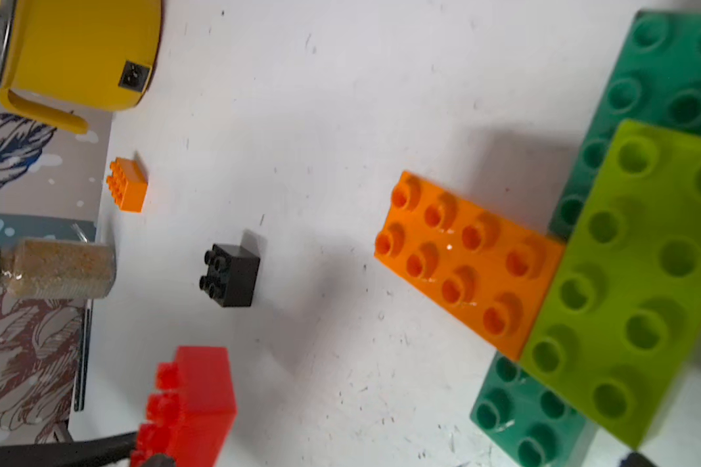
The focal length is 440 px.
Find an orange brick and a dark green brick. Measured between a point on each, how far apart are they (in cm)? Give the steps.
Orange brick: pixel (470, 261), depth ~ 13.3 cm
Dark green brick: pixel (680, 70), depth ~ 11.4 cm
Gap in the image plane ~ 6.9 cm
Depth gap = 13.3 - 11.4 = 1.9 cm
Distance = sqrt(gap in the image plane**2 + depth gap**2) = sqrt(6.9**2 + 1.9**2) = 7.2 cm
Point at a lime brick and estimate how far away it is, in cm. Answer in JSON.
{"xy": [650, 274], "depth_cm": 9.8}
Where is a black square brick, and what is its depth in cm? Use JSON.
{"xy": [230, 277], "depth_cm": 27.6}
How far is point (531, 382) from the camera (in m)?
0.13
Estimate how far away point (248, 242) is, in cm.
30.2
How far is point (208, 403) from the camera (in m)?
0.16
